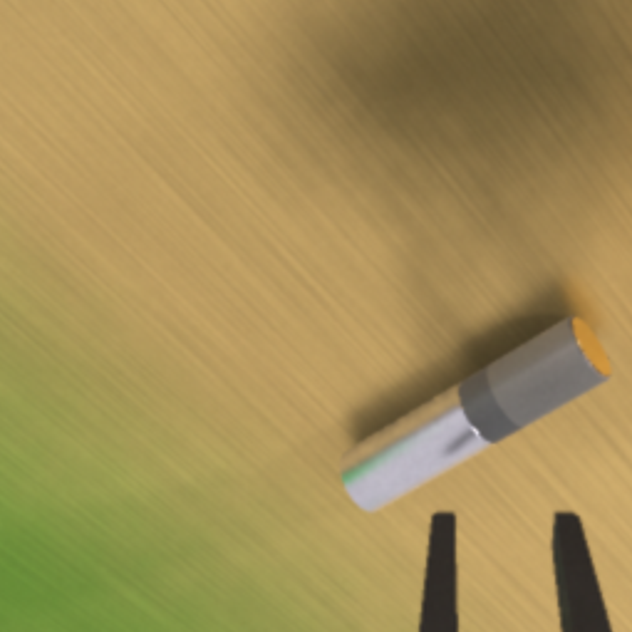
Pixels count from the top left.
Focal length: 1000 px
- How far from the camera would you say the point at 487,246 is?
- about 13.9 cm
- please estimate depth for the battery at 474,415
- about 14.5 cm
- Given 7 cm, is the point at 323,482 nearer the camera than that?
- nope
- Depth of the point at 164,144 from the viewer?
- about 13.5 cm
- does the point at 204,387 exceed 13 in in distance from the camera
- nope
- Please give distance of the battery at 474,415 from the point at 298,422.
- about 3.1 cm
